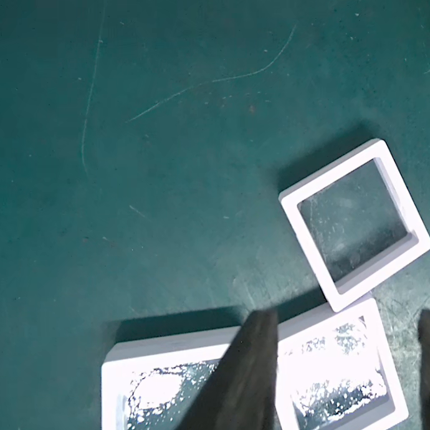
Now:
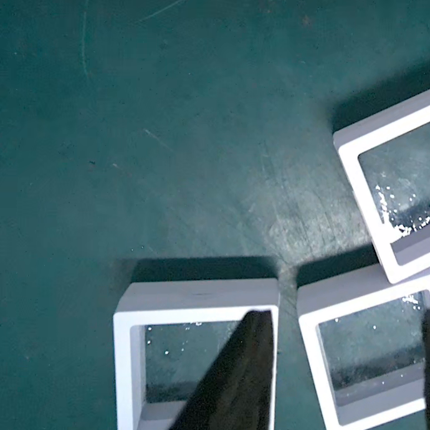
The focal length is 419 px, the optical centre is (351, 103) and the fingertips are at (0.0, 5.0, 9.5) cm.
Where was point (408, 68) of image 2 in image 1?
[332, 137]
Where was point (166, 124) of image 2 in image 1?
[146, 200]
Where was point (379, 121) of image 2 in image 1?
[312, 177]
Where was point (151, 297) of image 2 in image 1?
[135, 349]
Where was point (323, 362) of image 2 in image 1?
[290, 400]
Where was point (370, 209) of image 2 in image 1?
[312, 251]
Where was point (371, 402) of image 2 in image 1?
out of view
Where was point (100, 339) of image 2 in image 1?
[87, 401]
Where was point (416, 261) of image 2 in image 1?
[354, 289]
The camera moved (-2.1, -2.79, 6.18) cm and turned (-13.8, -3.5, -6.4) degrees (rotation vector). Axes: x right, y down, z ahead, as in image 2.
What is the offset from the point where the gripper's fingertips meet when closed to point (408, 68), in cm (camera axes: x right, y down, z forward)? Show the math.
Same point in image 1: (332, 137)
Lens distortion: small
Without the rotation = (332, 137) rotated by (13.8, 3.5, 6.4) degrees = (360, 35)
Parallax in x = 360 - 408 = -48 px
Pixels from centre = 360 - 351 = 9 px
Depth = (focal length * move right - pixels from centre * move ahead) / parallax = (419 * (-2.1) - 9 * 6.18) / (-48) = (-879.9 - 55.62) / (-48) = -935.52 / (-48) = 19.5 cm
Right of the camera = (x - centre x) * depth / focal length = (408 - 351) * 19.5 / 419 = 2.7 cm
Down from the camera = (y - centre y) * depth / focal length = (68 - 103) * 19.5 / 419 = -1.6 cm
Offset = (right, down, depth) - fingertips = (2.7, -1.6, 19.5) - (0.0, 5.0, 9.5) = (2.7, -6.6, 10.0) cm
Between the fingers? no
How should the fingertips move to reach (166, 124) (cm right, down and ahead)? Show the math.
Same point in image 1: (146, 200)
Lens distortion: small, but non-square pixels can throw off triangulation
Depth by eye ≈ 18.0 cm
Right of the camera = (x - centre x) * depth / focal length = (166 - 351) * 18.0 / 419 = -7.9 cm
Down from the camera = (y - centre y) * depth / focal length = (124 - 103) * 18.0 / 419 = 0.9 cm
Offset = (right, down, depth) - fingertips = (-7.9, 0.9, 18.0) - (0.0, 5.0, 9.5) = (-7.9, -4.1, 8.5) cm
Between the fingers? no
